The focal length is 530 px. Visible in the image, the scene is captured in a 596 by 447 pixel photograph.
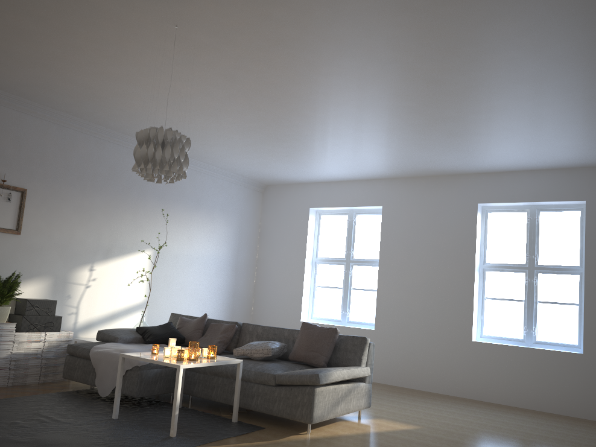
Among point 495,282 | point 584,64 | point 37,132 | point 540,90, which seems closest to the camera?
point 584,64

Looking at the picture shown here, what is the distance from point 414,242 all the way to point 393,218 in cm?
46

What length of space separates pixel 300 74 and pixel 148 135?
4.61ft

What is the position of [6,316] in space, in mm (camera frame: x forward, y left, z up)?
(4998, 2740, -873)

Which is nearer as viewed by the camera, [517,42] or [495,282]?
[517,42]

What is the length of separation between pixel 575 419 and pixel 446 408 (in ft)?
4.49

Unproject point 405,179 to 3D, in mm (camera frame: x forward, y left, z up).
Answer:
(7360, -1478, 604)

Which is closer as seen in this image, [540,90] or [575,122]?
[540,90]

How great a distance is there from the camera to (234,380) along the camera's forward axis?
4.56 m

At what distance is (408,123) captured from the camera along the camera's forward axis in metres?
5.14

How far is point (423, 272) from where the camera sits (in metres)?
7.01

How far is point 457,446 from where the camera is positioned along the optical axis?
4193 mm

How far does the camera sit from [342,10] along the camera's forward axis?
127 inches

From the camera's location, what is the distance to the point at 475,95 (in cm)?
434

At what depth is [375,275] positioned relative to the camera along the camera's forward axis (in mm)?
7657

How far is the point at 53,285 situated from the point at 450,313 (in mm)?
4669

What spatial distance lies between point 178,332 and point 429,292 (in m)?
3.24

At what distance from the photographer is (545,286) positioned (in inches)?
253

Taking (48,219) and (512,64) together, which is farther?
(48,219)

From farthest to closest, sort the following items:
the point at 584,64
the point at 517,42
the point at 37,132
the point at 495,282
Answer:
the point at 495,282 > the point at 37,132 > the point at 584,64 > the point at 517,42

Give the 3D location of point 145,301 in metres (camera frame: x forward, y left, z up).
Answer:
(6.68, 1.92, -0.98)

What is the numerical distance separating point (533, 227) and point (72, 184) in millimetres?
5416

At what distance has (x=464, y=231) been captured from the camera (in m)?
6.80
